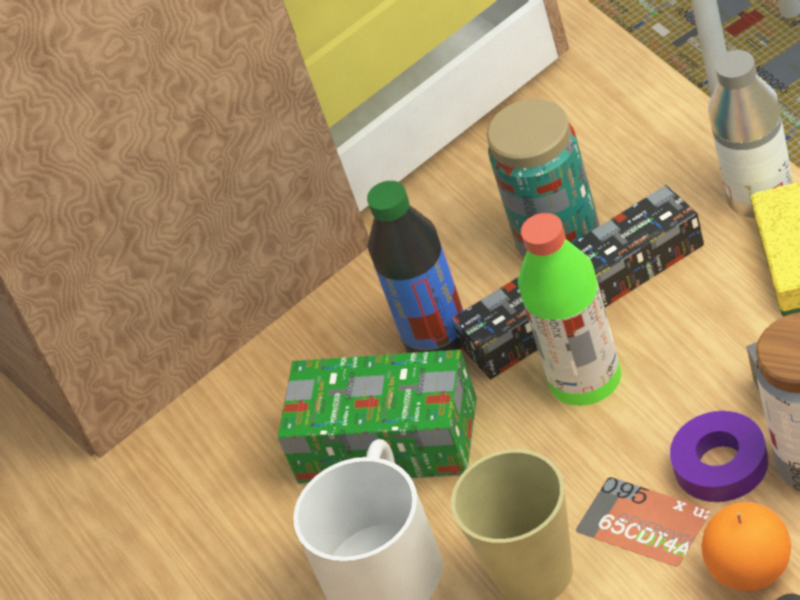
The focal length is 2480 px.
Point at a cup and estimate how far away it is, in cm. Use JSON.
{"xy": [512, 510], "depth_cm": 180.1}
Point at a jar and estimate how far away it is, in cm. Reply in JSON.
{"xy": [540, 168], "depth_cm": 192.0}
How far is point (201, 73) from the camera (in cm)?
185.6
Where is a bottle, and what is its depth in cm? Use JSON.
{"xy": [567, 315], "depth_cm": 182.5}
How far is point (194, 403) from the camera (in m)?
2.001
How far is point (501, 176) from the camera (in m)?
1.938
